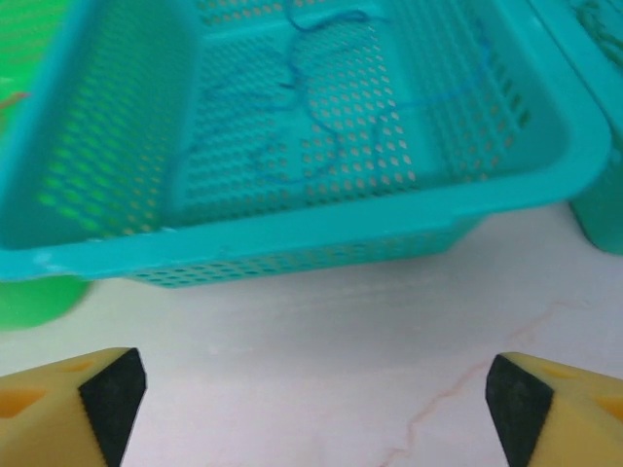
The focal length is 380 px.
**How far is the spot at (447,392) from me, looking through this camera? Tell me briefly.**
About 193 millimetres.

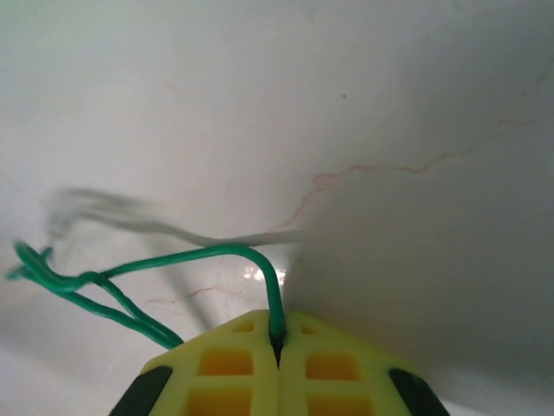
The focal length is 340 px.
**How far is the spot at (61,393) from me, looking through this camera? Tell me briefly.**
About 184 millimetres.

